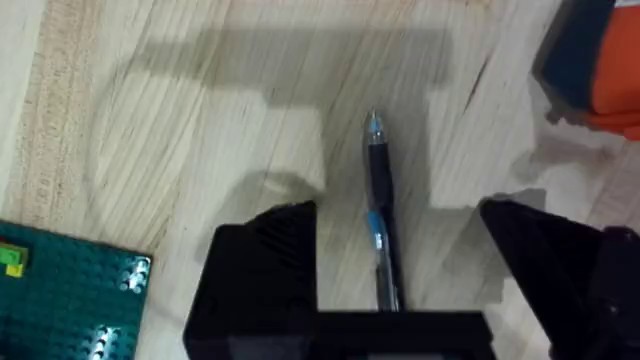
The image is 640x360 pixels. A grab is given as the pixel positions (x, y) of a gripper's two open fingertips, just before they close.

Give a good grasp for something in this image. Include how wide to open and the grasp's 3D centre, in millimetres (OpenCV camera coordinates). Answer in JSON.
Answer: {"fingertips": [[326, 225], [436, 197]], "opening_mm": 64, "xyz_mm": [36, 16, 207]}

